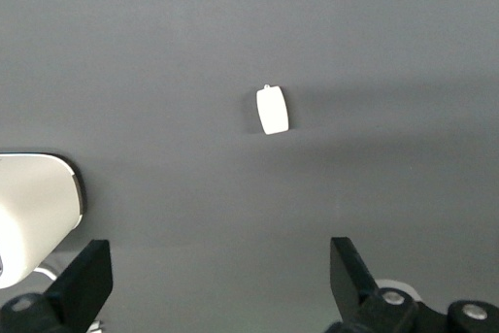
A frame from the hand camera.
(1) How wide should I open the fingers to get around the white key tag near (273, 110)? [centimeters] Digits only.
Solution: 3.7
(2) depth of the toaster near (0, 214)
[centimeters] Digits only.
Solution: 43.6
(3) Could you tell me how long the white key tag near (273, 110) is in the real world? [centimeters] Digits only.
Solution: 6.7
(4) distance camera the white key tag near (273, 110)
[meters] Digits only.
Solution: 0.514
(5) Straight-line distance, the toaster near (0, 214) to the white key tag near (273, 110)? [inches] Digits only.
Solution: 14.0
